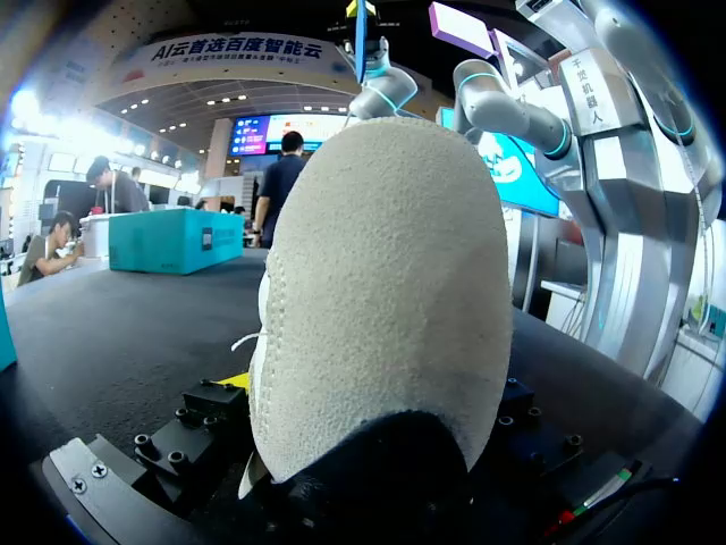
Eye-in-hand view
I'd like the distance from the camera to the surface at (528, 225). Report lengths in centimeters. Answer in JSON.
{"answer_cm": 163}
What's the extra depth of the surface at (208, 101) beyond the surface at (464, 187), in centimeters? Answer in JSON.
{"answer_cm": 444}
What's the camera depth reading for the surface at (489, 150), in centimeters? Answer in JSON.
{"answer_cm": 134}
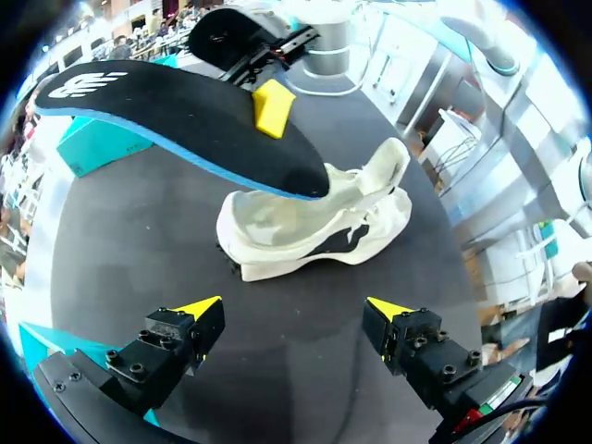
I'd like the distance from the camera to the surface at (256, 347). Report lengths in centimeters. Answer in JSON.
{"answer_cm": 21}
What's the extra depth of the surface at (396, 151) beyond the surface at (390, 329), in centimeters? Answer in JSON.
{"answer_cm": 8}
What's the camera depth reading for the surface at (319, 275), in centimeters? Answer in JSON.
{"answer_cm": 27}
